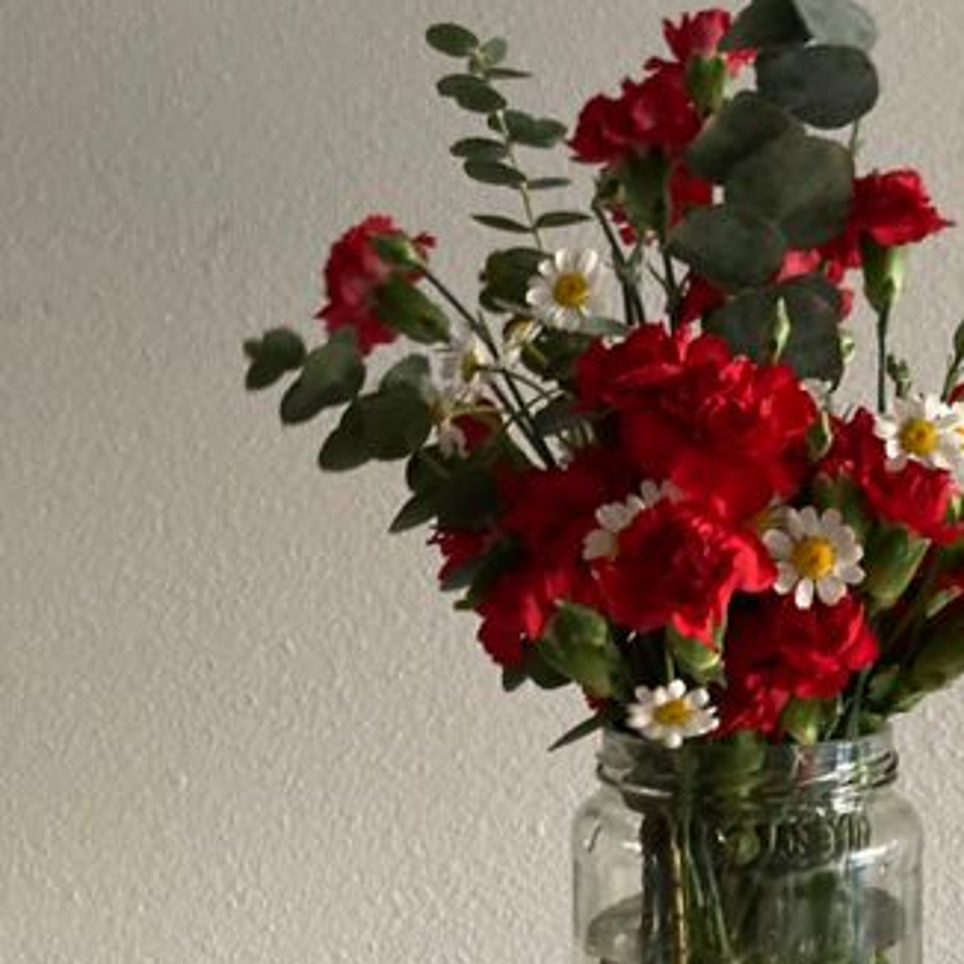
### What is the depth value of the cluster of red flowers located at <723, 471>? Round it. Spell it out.
Seventy-five centimetres

### Checking: how far is the flower bouquet located at <708, 589> from my camera right now? Round it. Spell it out.
Seventy-three centimetres

### The length of the red carnation located at <702, 415> is what? Round it. Spell it out.
Six centimetres

### Along whichever side is longest, how long is the jar rim? Round it. Spell it out.
Eight centimetres

### What's the depth of the jar rim in this frame? Round it. Spell it out.
Seventy-nine centimetres

### depth of the red carnation located at <702, 415>
Round it. Spell it out.
Seventy-four centimetres

